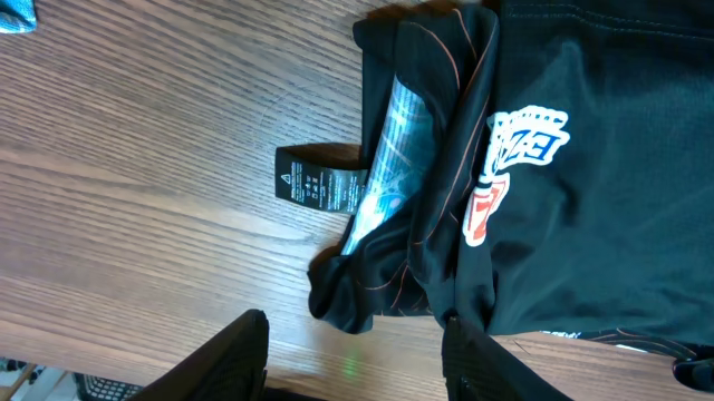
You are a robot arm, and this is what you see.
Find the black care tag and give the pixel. (318,186)
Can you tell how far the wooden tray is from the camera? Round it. Not in the image.
